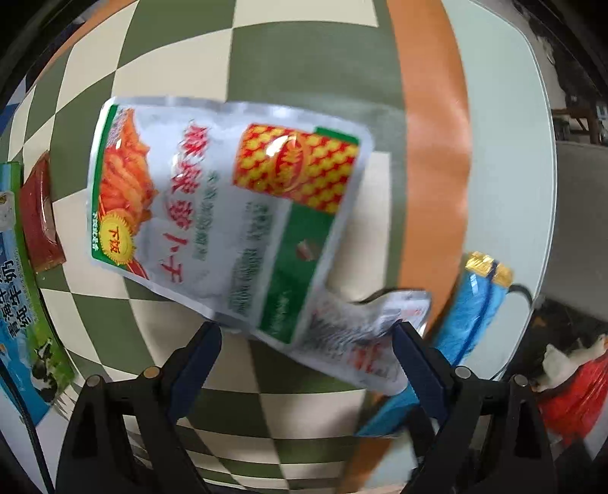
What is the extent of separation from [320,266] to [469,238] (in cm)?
9.6

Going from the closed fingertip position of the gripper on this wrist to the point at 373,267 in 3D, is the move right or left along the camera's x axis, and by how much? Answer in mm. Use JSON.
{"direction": "right", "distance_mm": 36}

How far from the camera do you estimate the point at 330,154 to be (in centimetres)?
9.0

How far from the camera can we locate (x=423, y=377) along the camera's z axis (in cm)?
7.5

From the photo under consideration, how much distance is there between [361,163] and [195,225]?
81 millimetres

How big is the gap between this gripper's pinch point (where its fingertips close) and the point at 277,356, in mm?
33

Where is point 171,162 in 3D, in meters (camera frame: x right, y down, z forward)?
(-0.064, -0.046, 0.092)

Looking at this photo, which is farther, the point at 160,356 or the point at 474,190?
the point at 160,356

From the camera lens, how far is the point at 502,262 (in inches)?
4.92

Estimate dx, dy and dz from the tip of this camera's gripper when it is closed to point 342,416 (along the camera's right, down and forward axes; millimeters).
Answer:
(32, 100, 33)

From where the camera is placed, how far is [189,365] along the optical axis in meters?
0.078

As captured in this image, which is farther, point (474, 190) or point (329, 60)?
point (474, 190)

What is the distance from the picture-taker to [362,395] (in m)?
0.154

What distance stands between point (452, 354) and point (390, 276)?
7.0cm

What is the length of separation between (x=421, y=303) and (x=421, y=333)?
24mm

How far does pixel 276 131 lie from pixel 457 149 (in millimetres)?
97

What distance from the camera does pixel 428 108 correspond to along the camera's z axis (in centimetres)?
9.1

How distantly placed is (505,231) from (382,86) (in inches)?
4.89

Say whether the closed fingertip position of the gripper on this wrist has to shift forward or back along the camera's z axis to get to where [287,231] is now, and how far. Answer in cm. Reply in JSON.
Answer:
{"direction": "back", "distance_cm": 3.1}

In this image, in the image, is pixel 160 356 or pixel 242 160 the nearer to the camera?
pixel 242 160

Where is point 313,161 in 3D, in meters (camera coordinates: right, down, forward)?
(0.003, -0.040, 0.091)

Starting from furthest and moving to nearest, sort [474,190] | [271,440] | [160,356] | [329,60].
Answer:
[271,440] → [160,356] → [474,190] → [329,60]

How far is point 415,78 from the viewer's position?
0.086 meters

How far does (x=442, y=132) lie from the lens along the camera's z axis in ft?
0.314

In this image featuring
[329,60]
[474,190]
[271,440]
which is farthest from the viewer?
[271,440]

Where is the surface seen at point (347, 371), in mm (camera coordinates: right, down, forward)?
(24, 64, 120)

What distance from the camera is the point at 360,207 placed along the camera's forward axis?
10.9 cm
